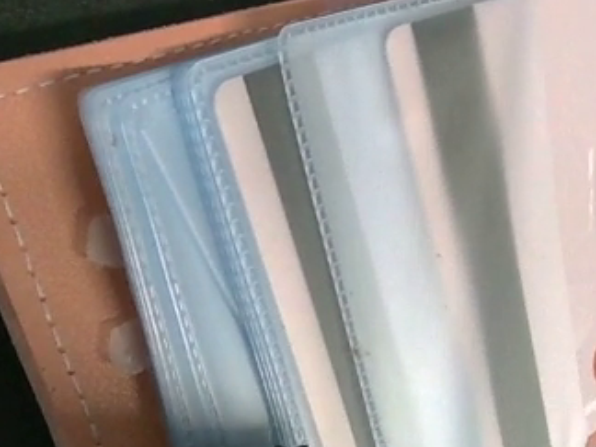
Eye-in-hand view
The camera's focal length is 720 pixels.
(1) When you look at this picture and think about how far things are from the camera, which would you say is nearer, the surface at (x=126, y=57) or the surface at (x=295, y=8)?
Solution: The surface at (x=126, y=57)
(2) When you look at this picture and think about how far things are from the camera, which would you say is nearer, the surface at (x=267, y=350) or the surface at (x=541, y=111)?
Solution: The surface at (x=267, y=350)
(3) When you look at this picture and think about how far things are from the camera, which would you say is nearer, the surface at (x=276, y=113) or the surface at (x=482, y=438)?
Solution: The surface at (x=276, y=113)
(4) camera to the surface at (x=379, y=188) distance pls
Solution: About 9.9 cm
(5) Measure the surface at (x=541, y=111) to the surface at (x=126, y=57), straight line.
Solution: About 6.8 cm
